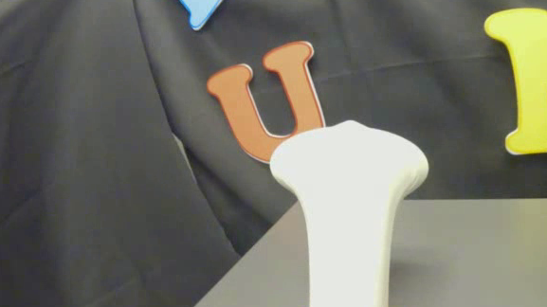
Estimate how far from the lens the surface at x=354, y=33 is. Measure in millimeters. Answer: around 495 millimeters
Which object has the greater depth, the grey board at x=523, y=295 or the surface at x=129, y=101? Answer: the surface at x=129, y=101
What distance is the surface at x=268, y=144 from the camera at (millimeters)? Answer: around 684 millimeters
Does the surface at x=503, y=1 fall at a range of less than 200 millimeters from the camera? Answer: no
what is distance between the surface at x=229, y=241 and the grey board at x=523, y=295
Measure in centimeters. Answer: around 84.2 centimeters
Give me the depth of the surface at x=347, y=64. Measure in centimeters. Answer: around 52.4 centimeters
